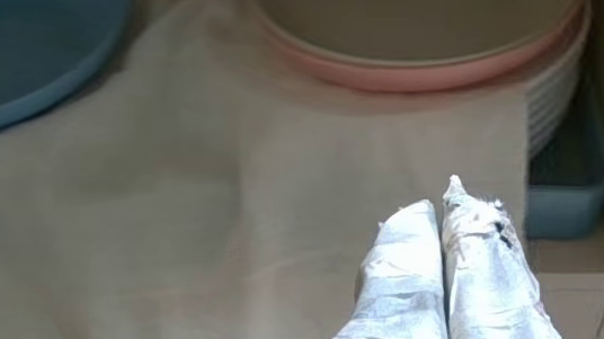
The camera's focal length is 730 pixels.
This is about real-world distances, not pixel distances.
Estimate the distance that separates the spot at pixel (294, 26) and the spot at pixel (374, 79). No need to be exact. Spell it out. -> nine centimetres
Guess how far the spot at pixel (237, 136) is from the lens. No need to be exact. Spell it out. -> forty-one centimetres
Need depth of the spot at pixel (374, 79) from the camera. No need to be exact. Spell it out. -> thirty-eight centimetres
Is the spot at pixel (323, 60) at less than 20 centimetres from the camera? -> nope
